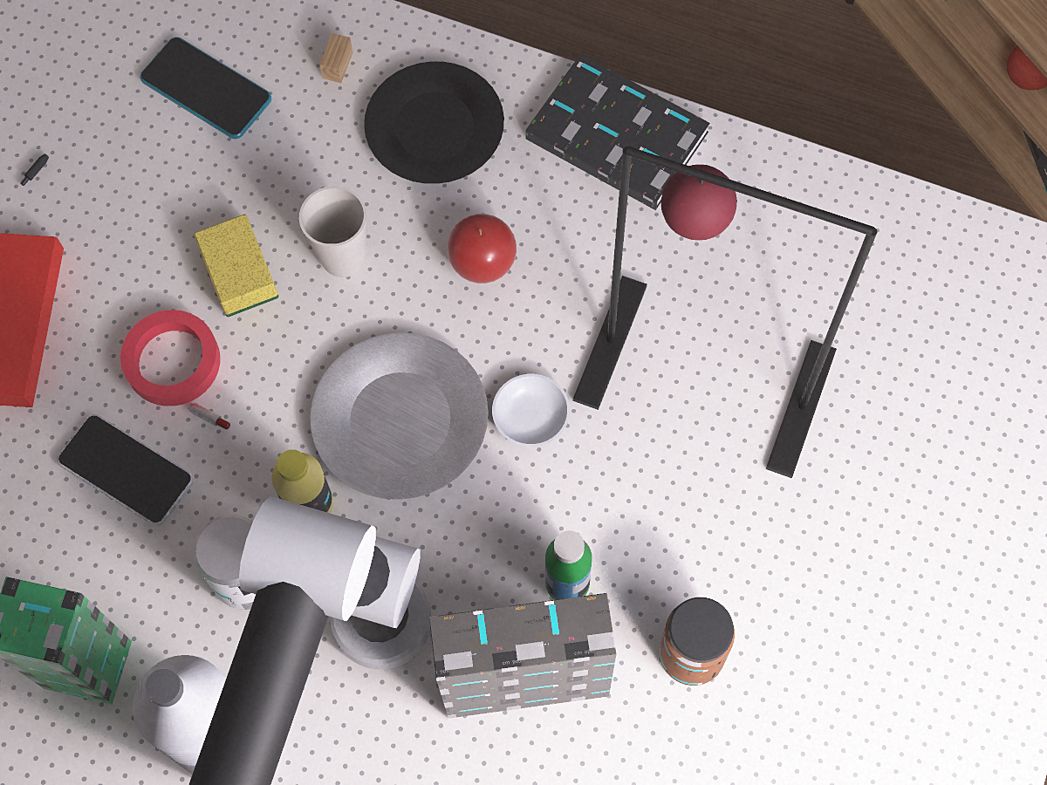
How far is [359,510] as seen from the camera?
1.81 metres

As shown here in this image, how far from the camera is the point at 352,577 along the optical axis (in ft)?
4.28

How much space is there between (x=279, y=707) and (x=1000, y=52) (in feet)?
5.87

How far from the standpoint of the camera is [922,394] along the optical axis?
1849 millimetres

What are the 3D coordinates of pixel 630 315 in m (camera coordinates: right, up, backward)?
(0.120, 0.087, -1.876)

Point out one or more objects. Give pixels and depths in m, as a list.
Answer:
- plug (208,416): 1.839 m
- box (523,655): 1.542 m

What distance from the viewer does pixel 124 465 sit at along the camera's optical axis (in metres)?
1.82

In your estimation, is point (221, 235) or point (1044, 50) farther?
point (1044, 50)

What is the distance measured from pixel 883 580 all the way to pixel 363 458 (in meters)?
0.57

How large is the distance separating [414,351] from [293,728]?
43.3cm

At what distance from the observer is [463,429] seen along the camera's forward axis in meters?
1.83

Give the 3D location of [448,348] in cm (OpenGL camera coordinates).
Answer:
(-8.4, 4.9, -185.7)

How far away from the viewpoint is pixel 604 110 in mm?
1961

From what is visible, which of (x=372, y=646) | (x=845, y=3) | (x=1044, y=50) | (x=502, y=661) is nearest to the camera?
(x=502, y=661)

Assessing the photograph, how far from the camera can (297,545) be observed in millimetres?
1296

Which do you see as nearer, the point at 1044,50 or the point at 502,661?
the point at 502,661

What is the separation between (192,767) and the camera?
1.57m

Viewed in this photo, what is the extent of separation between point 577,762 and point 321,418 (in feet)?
1.52
